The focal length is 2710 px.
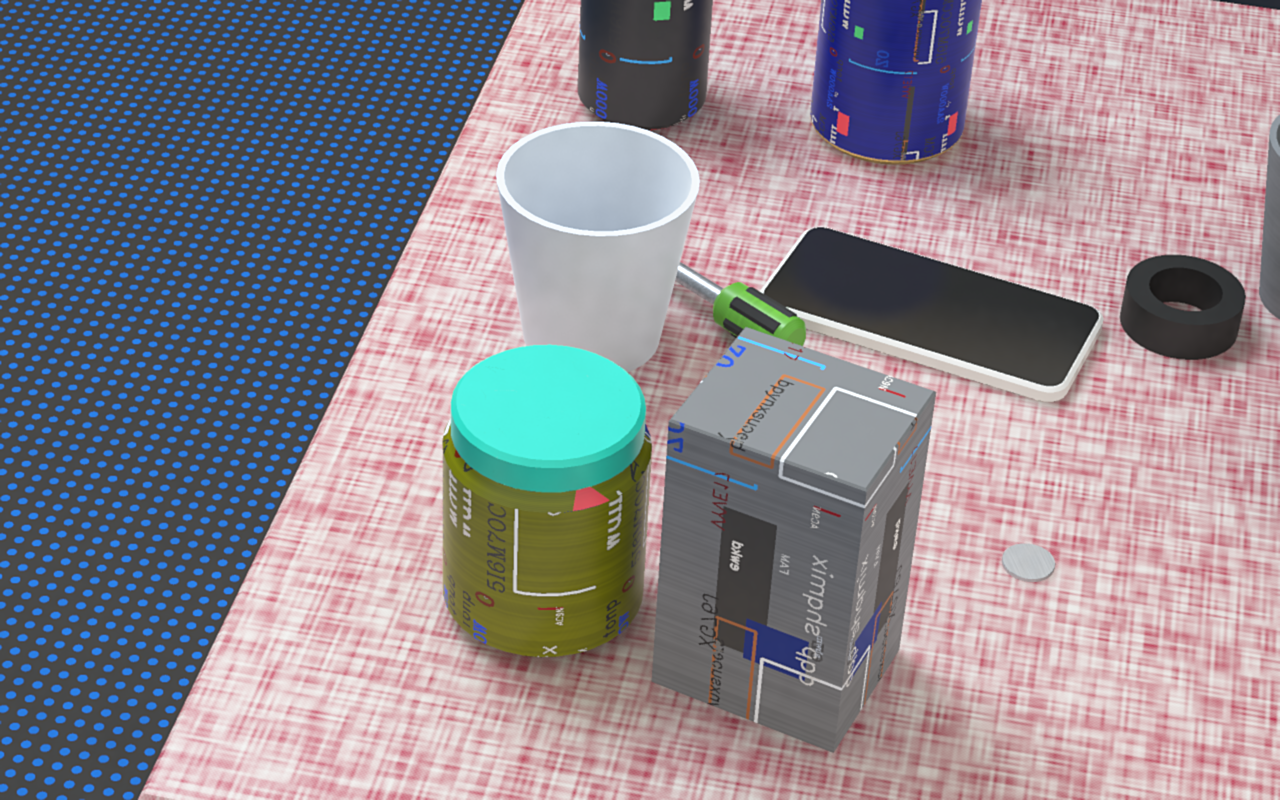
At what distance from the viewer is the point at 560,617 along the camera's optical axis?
0.99 m

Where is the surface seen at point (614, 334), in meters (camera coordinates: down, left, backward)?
(-0.027, 0.011, -1.126)

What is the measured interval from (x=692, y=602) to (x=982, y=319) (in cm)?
26.5

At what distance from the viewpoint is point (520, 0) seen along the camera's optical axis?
8.961 ft

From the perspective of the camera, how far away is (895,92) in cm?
125.1

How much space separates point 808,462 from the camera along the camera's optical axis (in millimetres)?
910

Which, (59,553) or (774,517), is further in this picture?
(59,553)

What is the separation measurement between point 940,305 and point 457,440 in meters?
0.29

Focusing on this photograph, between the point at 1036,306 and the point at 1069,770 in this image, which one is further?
the point at 1036,306

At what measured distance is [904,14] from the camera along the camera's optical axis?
4.018ft

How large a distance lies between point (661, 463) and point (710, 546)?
0.16 metres

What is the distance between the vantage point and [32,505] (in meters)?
2.10

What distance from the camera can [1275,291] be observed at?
3.907ft

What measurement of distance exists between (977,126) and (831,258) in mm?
148

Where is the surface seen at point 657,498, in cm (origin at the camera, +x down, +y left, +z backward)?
(3.9, -0.7, -108.4)

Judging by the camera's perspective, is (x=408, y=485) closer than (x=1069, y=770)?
No

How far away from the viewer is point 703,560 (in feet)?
3.13
